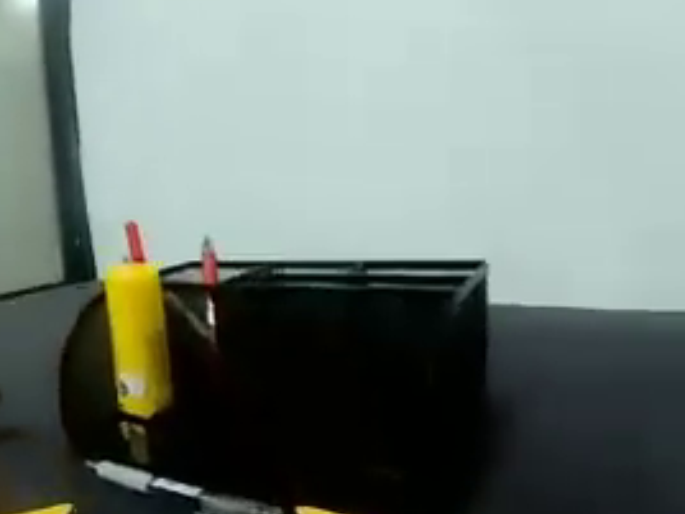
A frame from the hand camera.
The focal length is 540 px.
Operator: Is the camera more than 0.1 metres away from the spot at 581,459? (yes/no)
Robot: Yes
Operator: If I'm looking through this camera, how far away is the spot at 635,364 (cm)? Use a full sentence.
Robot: The z-distance from the camera to the spot at 635,364 is 37.8 centimetres.
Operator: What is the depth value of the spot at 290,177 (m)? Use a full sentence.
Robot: Looking through the camera, the spot at 290,177 is about 0.724 metres away.
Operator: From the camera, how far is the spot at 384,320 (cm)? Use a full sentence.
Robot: The distance between the lens and the spot at 384,320 is 27.3 centimetres.
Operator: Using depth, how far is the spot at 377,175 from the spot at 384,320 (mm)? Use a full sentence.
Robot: In the real scene, the spot at 377,175 and the spot at 384,320 are separated by 408 millimetres, point to point.
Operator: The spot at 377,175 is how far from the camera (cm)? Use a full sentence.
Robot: From the lens, the spot at 377,175 is about 65.9 centimetres away.
